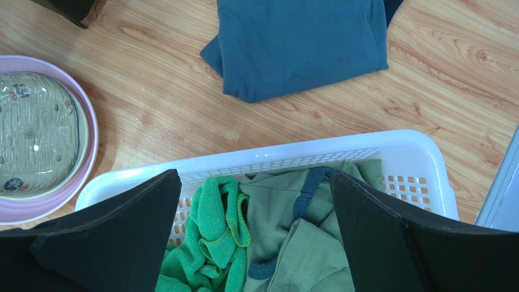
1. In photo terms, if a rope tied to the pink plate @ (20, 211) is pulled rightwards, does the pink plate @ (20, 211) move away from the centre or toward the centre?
toward the centre
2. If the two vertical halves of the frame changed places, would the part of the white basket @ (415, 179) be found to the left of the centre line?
yes
